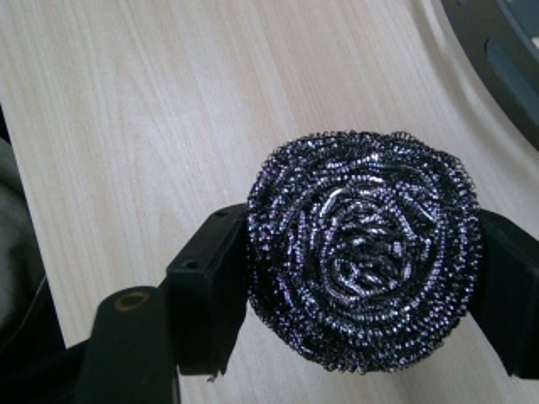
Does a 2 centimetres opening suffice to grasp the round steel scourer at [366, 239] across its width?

No

